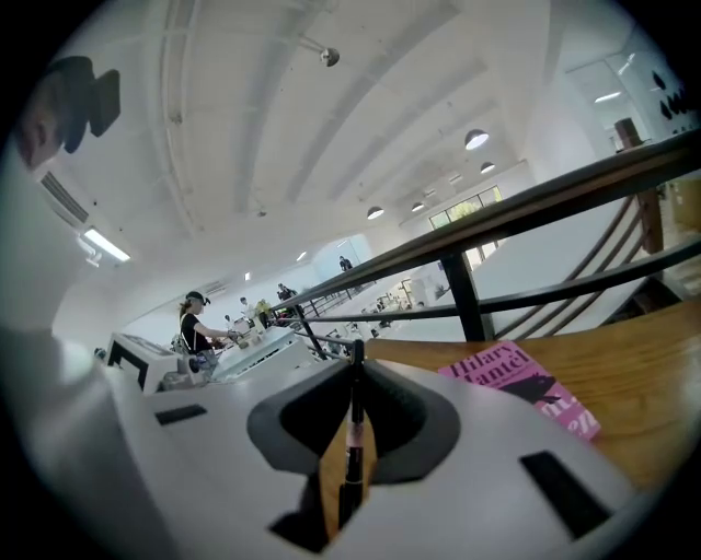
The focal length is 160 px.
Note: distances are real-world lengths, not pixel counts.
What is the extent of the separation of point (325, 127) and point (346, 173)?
1.576m

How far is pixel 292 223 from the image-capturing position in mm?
4469

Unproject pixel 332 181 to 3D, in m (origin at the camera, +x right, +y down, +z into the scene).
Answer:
(-0.684, -2.628, 4.083)

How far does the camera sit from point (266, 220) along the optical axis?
3.984 meters

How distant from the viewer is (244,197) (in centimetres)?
306.5

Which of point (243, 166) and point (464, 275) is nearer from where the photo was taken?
point (464, 275)

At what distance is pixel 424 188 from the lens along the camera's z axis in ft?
17.963

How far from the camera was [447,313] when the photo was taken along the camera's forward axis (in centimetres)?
46.0

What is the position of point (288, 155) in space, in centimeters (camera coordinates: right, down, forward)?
(-139.6, -246.4, 274.2)

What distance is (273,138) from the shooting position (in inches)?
86.81

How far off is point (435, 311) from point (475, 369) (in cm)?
26.2

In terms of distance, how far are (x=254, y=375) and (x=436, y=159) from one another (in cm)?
597.5

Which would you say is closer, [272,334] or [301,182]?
[272,334]

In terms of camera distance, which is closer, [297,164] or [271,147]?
[271,147]

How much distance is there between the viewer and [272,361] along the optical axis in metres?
0.584

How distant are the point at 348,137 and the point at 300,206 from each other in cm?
239.0

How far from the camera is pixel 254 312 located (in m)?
1.859

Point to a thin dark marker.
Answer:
(354, 438)
